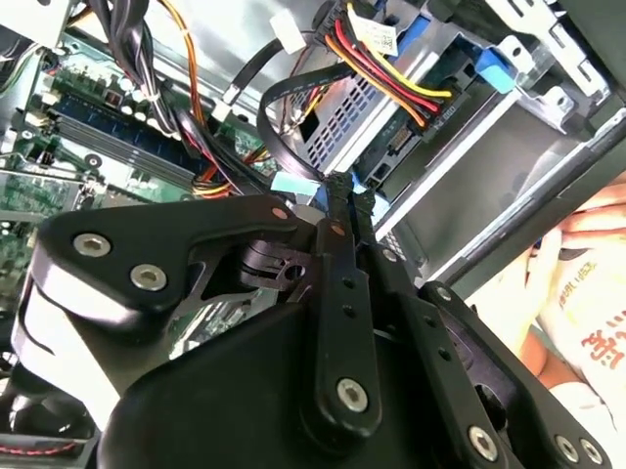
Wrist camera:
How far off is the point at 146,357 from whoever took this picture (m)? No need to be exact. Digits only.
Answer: 0.07
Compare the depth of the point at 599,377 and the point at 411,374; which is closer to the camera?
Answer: point at 411,374
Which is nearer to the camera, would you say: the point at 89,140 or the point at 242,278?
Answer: point at 242,278
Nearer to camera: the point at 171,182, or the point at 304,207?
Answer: point at 304,207
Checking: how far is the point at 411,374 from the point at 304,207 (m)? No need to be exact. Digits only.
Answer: 0.07
